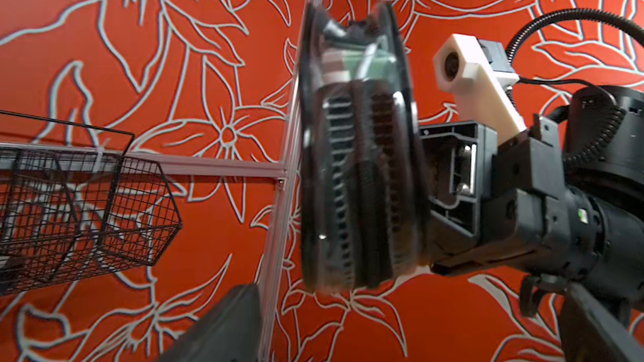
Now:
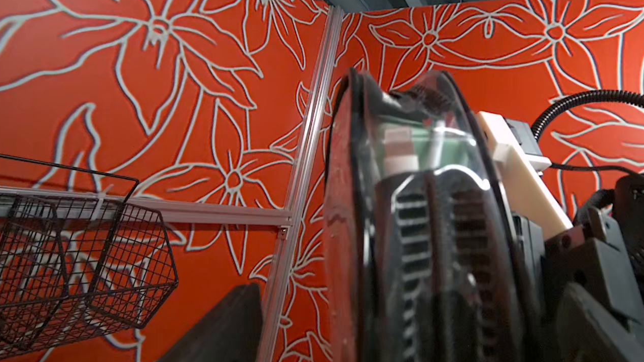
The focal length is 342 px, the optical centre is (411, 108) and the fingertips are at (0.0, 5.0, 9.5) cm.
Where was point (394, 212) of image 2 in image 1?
[325, 109]
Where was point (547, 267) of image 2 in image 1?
[496, 163]
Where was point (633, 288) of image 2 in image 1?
[558, 174]
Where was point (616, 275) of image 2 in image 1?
[544, 164]
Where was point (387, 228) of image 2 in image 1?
[320, 122]
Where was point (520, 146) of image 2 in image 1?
[489, 64]
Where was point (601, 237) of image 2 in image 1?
[538, 136]
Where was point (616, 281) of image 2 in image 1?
[543, 168]
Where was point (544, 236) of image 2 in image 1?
[499, 139]
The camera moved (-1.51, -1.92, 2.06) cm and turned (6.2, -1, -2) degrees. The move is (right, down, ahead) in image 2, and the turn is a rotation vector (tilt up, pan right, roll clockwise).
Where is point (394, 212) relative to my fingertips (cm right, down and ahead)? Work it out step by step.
Match in image 1: (325, 109)
Lens distortion: small, but non-square pixels can throw off triangulation
Depth ≈ 8.6 cm
Right of the camera = (x - centre x) * depth / focal length = (394 - 411) * 8.6 / 342 = -0.4 cm
Down from the camera = (y - centre y) * depth / focal length = (212 - 108) * 8.6 / 342 = 2.6 cm
From the fingertips = (right, down, depth) - fingertips = (-0.4, 2.6, 8.6) - (0.0, 5.0, 9.5) = (-0.4, -2.4, -0.9) cm
If I closed now, would that point be between the fingertips? no
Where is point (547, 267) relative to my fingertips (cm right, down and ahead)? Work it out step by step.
Match in image 1: (496, 163)
Lens distortion: small, but non-square pixels can throw off triangulation
Depth ≈ 15.0 cm
Right of the camera ≈ 6.0 cm
Down from the camera ≈ 6.5 cm
From the fingertips = (right, down, depth) - fingertips = (6.0, 6.5, 15.0) - (0.0, 5.0, 9.5) = (6.0, 1.5, 5.5) cm
If I closed now, would that point be between the fingertips? no
